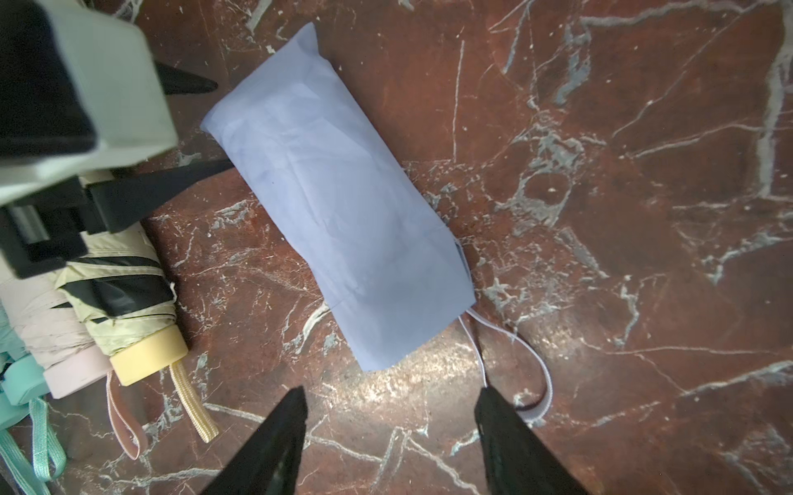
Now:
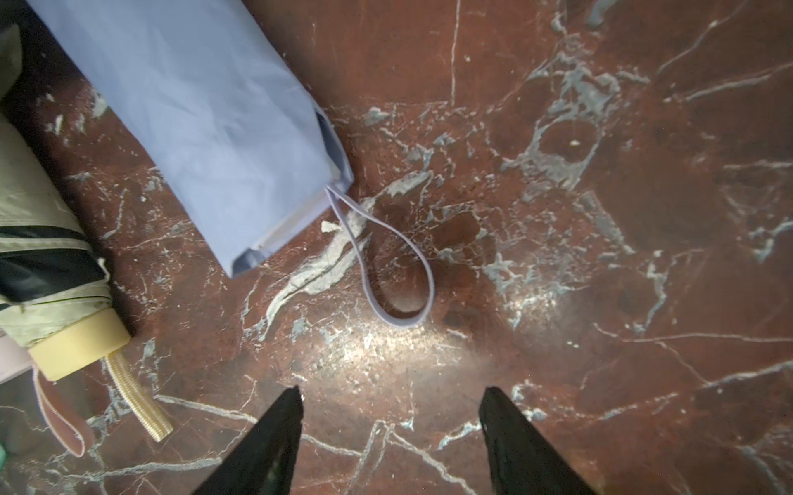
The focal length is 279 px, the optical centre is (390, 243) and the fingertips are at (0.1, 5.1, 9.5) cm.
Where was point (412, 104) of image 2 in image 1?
[423, 162]
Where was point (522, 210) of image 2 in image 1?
[513, 243]
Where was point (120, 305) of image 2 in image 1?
[182, 322]
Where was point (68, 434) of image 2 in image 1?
[127, 437]
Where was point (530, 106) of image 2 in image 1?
[515, 162]
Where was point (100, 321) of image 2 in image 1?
[168, 335]
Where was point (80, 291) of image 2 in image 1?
[156, 309]
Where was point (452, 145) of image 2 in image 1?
[455, 192]
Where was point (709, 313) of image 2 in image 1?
[677, 328]
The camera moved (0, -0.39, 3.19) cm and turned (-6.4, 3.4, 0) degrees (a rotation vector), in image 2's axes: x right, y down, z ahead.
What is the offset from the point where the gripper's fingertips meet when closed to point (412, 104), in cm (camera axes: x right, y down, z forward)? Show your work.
Same point in image 1: (423, 162)
Lens distortion: small, but non-square pixels can throw off triangulation
Depth by eye ~ 12.5 cm
Right of the camera ~ 1.0 cm
Down from the camera ~ -5.8 cm
From the fingertips = (right, down, depth) - fingertips = (1.0, -5.8, 12.5) - (0.1, 5.1, 9.5) = (0.9, -10.9, 3.0) cm
Between the fingers? no
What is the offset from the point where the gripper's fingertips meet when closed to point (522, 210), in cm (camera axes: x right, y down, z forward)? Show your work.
Same point in image 1: (513, 243)
Lens distortion: small
Without the rotation = (513, 243) rotated by (6.4, -3.4, 0) degrees = (494, 212)
Parallax in x = 494 - 522 = -28 px
Pixels from centre = 494 - 390 = 104 px
Depth = (focal length * move right - pixels from centre * move ahead) / parallax = (279 * 0 - 104 * 3.19) / (-28) = (0 - 331.76) / (-28) = -331.76 / (-28) = 11.8 cm
Right of the camera = (x - centre x) * depth / focal length = (522 - 390) * 11.8 / 279 = 5.6 cm
Down from the camera = (y - centre y) * depth / focal length = (210 - 243) * 11.8 / 279 = -1.4 cm
From the fingertips = (right, down, depth) - fingertips = (5.6, -1.4, 11.8) - (0.1, 5.1, 9.5) = (5.5, -6.5, 2.3) cm
Between the fingers? no
